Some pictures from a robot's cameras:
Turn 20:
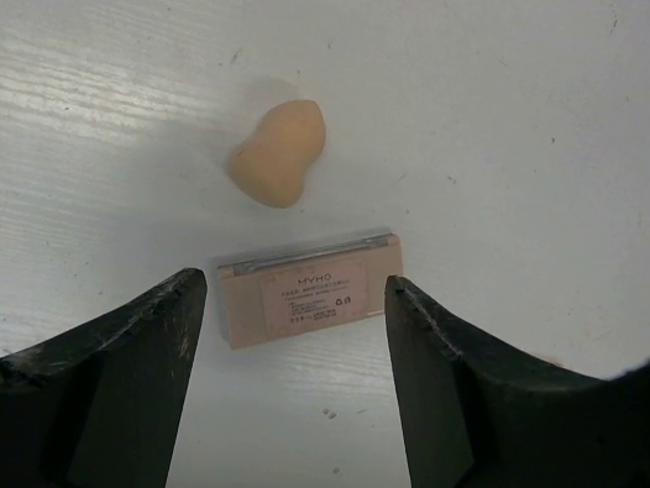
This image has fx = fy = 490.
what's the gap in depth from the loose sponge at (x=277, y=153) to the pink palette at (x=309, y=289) 4.1 centimetres.
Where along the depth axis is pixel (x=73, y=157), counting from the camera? 22.7 centimetres.
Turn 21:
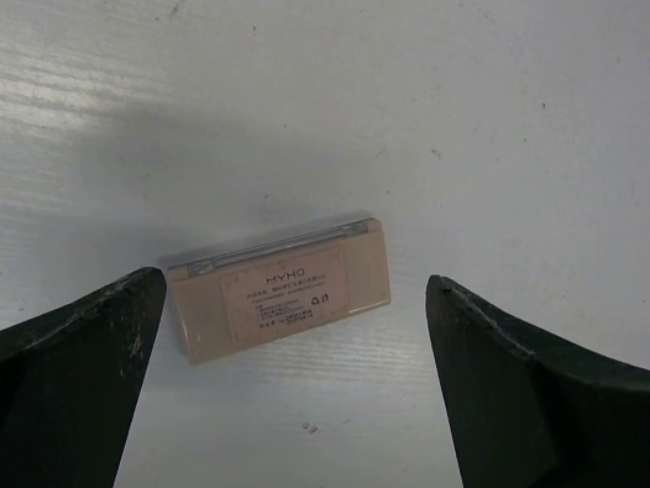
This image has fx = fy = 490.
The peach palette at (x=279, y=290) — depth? 22.7 centimetres.
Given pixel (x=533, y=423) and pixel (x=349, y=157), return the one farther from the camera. Pixel (x=349, y=157).
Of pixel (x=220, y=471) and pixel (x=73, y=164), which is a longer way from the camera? Pixel (x=220, y=471).
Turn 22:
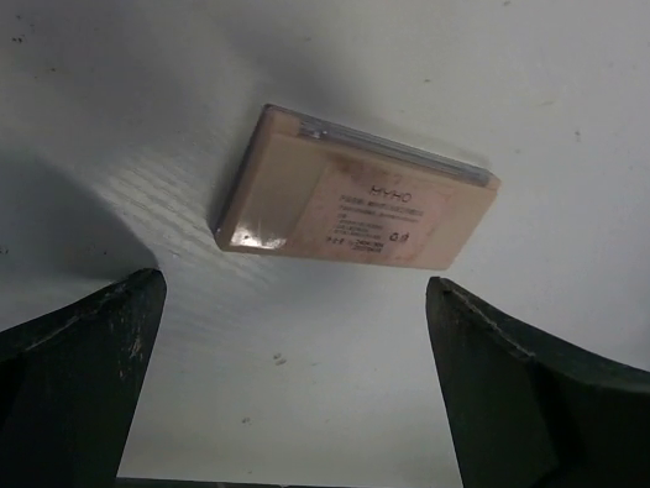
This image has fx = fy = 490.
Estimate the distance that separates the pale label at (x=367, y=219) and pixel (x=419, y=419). 20.1 centimetres.
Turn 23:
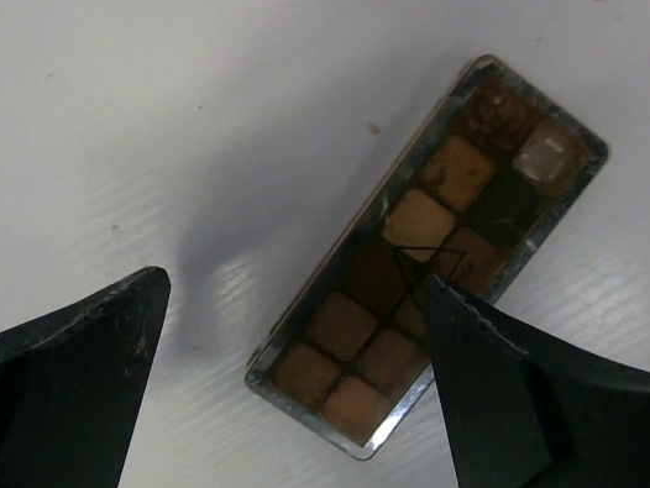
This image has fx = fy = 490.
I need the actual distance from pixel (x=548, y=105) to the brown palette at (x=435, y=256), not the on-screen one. 5.8 centimetres.
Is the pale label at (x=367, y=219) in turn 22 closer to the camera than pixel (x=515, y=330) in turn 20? Yep.
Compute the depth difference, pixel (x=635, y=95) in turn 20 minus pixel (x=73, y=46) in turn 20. 10.9 centimetres.
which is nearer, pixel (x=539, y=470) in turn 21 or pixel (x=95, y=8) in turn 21 Pixel (x=539, y=470) in turn 21.
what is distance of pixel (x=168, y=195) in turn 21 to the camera 20.7 centimetres.
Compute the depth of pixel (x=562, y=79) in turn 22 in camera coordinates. 18.5 centimetres.
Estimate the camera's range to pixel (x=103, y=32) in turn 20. 22.0 centimetres.
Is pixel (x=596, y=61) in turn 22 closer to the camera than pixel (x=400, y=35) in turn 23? Nope.
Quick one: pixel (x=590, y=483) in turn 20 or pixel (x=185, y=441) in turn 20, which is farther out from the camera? Pixel (x=185, y=441) in turn 20.
